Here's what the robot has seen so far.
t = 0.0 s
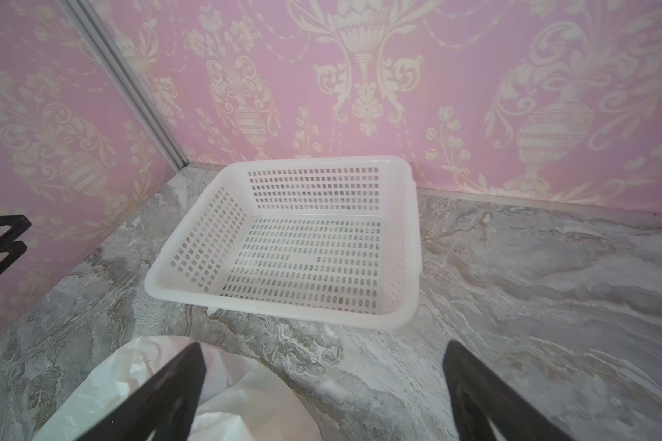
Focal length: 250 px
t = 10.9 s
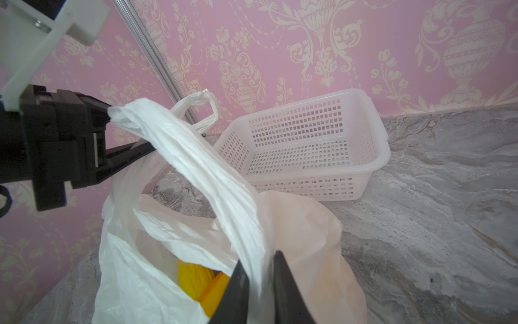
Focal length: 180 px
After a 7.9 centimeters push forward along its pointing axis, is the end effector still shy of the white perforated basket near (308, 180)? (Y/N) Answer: Y
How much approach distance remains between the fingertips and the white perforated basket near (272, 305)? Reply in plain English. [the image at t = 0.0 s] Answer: I'd say 13.9 centimeters.
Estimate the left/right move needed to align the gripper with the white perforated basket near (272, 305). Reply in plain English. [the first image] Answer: My estimate is 5.1 centimeters left.
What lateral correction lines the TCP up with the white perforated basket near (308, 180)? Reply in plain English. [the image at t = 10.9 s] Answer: Best guess: 7.8 centimeters right.
